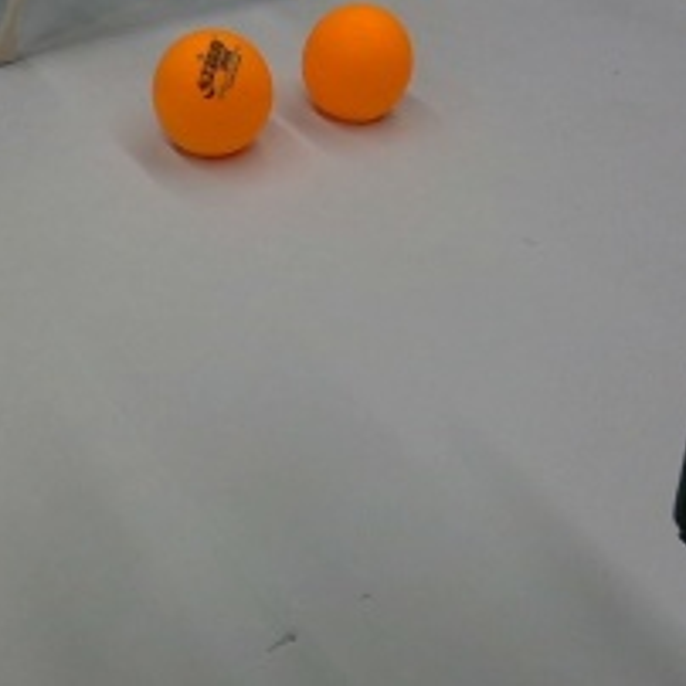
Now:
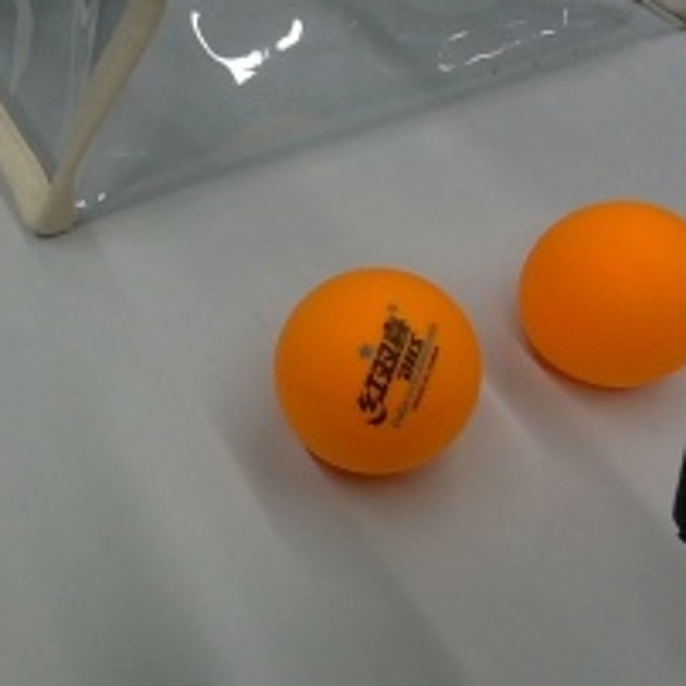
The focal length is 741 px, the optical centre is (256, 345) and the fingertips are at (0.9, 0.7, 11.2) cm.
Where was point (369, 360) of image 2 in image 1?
[202, 60]
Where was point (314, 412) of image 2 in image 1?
[174, 104]
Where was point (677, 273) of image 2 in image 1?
[386, 42]
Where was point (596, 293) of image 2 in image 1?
[338, 50]
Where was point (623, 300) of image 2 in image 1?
[353, 52]
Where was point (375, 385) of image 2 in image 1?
[206, 73]
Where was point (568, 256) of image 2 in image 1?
[326, 36]
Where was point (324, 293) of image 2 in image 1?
[178, 44]
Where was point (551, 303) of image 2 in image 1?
[317, 65]
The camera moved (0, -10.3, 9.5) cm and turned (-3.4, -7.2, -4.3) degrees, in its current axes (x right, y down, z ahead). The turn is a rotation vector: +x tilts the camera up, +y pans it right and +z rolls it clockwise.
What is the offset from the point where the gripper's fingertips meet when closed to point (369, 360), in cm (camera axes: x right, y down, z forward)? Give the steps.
Same point in image 1: (202, 60)
Lens distortion: small
Without the rotation = (202, 60) rotated by (3.4, 7.2, 4.3) degrees = (319, 8)
Disparity in y = 8 - 360 = -352 px
Pixels from centre = 8 - 345 = -337 px
Depth = (focal length × move down - pixels from centre × move ahead) / disparity = (741 × (-10.3) - (-337) × 9.5) / (-352) = (-7632.3 - (-3201.5)) / (-352) = -4430.8 / (-352) = 12.6 cm
Right of the camera = (x - centre x) × depth / focal length = (369 - 256) × 12.6 / 741 = 1.9 cm
Down from the camera = (y - centre y) × depth / focal length = (360 - 345) × 12.6 / 741 = 0.3 cm
From the fingertips = (right, down, depth) - fingertips = (1.9, 0.3, 12.6) - (0.9, 0.7, 11.2) = (1.0, -0.4, 1.4) cm
Would closing now pinch that exact spot? maybe
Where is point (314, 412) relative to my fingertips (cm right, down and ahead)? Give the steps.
Same point in image 1: (174, 104)
Lens distortion: small
Without the rotation = (174, 104) rotated by (3.4, 7.2, 4.3) degrees = (287, 53)
Disparity in y = 53 - 412 = -359 px
Pixels from centre = 53 - 345 = -292 px
Depth = (focal length × move down - pixels from centre × move ahead) / disparity = (741 × (-10.3) - (-292) × 9.5) / (-359) = (-7632.3 - (-2774)) / (-359) = -4858.3 / (-359) = 13.5 cm
Right of the camera = (x - centre x) × depth / focal length = (314 - 256) × 13.5 / 741 = 1.1 cm
Down from the camera = (y - centre y) × depth / focal length = (412 - 345) × 13.5 / 741 = 1.2 cm
From the fingertips = (right, down, depth) - fingertips = (1.1, 1.2, 13.5) - (0.9, 0.7, 11.2) = (0.2, 0.5, 2.3) cm
Would closing now pinch that exact spot? no
